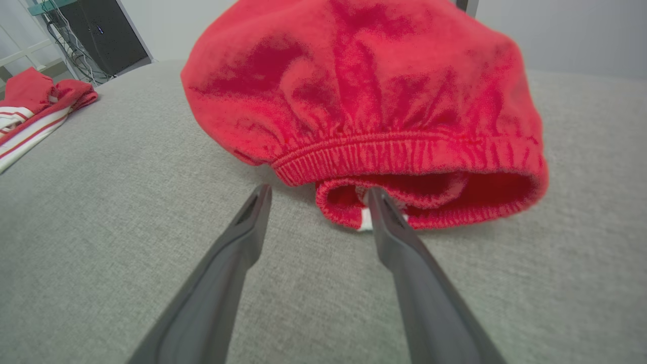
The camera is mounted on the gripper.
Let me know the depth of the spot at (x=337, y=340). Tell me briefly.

0.10 metres.

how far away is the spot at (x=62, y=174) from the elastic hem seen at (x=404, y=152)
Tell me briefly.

Straight line: 0.30 metres.

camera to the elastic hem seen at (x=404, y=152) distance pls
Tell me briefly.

Roughly 0.10 metres from the viewpoint.

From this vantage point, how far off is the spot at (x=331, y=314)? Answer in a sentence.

I'd estimate 0.10 metres.

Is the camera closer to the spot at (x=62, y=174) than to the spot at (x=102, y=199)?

no

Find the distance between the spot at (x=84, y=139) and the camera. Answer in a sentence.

I'd say 0.26 metres.

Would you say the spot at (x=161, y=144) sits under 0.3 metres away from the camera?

yes

